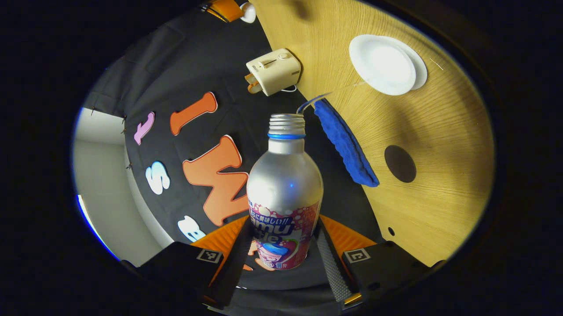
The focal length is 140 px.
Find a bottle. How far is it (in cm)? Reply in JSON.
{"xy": [284, 183], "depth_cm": 8.9}
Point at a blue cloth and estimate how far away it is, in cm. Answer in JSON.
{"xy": [339, 133], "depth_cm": 37.3}
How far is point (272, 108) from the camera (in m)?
0.555
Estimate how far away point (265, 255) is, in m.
0.112
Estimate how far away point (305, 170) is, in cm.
9.6
